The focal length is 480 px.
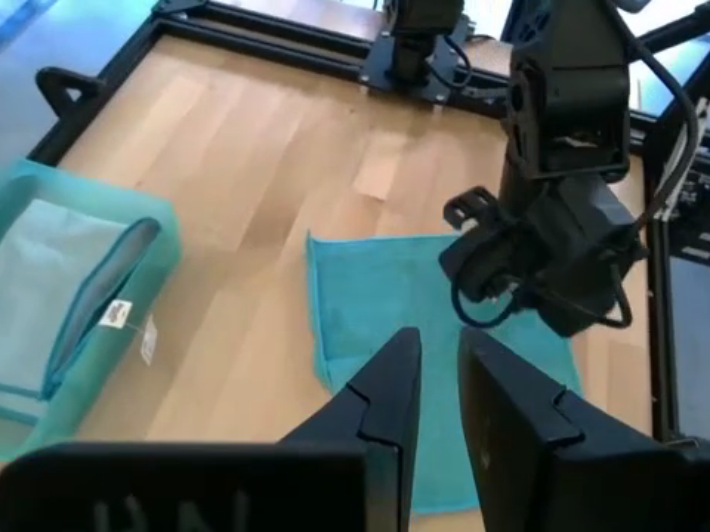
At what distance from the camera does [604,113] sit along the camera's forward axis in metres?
0.31

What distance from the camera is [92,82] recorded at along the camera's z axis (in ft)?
2.06

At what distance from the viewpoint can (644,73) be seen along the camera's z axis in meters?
0.73

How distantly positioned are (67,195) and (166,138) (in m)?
0.14

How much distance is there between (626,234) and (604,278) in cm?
3.8

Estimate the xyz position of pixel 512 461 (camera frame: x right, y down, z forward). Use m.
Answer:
(0.024, 0.030, 0.070)

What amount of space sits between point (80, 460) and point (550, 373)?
511 millimetres

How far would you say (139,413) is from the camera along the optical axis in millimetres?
456

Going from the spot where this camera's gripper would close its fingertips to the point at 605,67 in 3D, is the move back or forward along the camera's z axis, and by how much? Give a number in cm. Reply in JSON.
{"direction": "forward", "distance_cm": 19.6}

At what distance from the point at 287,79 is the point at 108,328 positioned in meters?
0.43

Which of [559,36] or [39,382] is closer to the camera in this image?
[559,36]

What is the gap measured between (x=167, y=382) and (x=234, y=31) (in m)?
0.53

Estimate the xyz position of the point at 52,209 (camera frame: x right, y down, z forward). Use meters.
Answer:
(-0.318, -0.060, 0.534)

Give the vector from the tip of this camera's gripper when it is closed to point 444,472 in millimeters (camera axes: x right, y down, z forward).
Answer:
(63, 171, 326)

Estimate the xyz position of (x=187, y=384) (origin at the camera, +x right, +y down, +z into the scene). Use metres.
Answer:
(-0.159, 0.114, 0.470)

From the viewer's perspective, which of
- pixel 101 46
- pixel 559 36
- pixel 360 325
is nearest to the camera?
pixel 559 36

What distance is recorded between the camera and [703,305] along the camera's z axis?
1403 millimetres

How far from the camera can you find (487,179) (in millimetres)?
611

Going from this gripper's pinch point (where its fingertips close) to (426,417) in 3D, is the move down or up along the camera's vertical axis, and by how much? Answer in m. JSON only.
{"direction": "down", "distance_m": 0.127}

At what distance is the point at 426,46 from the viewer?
0.62 metres

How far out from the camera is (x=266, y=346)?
491 millimetres

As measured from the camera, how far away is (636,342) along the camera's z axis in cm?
50.5

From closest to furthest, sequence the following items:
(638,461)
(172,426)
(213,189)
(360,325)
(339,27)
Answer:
(638,461) → (172,426) → (360,325) → (213,189) → (339,27)

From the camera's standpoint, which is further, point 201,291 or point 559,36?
point 201,291

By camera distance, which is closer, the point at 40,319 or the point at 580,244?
the point at 580,244

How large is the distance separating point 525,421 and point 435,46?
0.66 m

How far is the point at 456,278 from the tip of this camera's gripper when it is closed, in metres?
0.31
